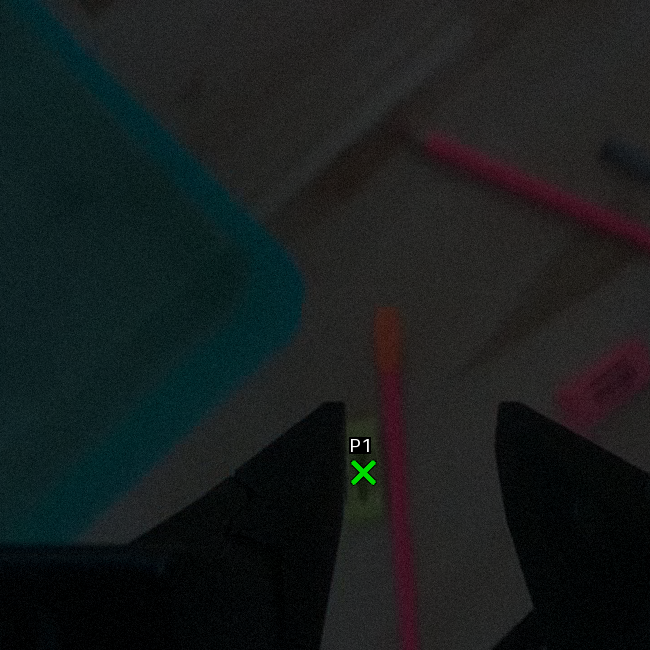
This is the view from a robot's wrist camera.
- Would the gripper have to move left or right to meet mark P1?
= left
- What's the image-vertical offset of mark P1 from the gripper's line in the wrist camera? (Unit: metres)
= 0.088 down
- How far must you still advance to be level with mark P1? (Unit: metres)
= 0.120
